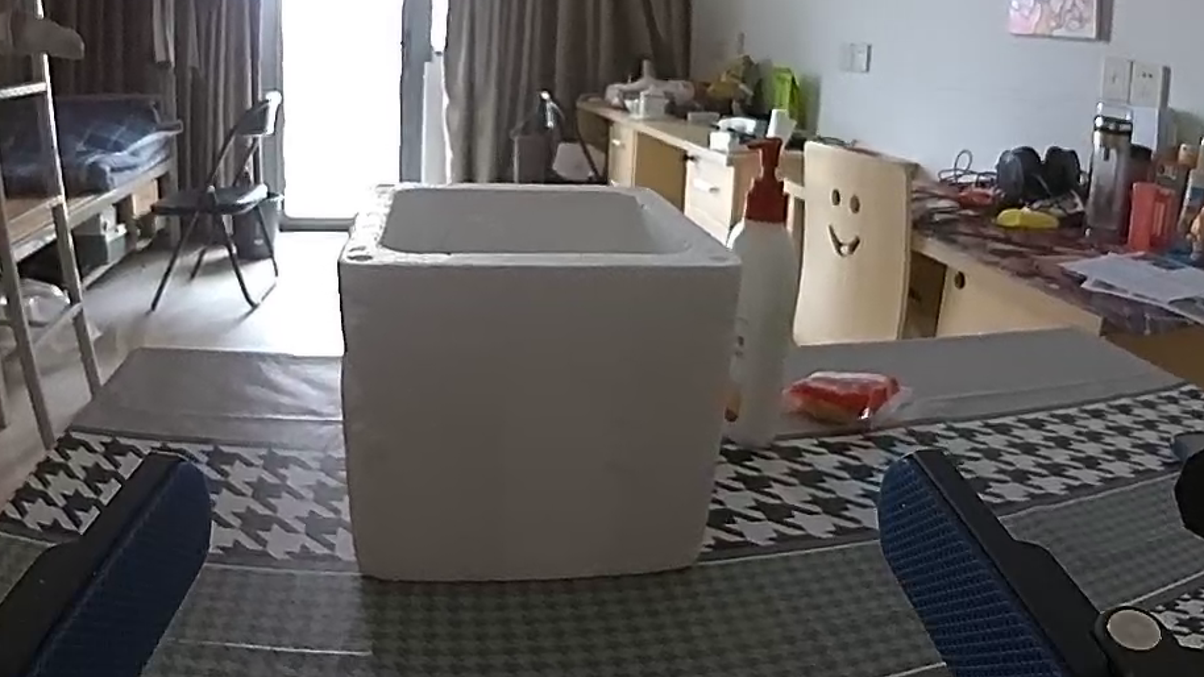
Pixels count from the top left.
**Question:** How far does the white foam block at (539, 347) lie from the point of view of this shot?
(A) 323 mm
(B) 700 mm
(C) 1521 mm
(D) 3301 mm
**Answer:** (A)

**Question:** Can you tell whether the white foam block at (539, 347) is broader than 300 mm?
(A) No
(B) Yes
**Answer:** (A)

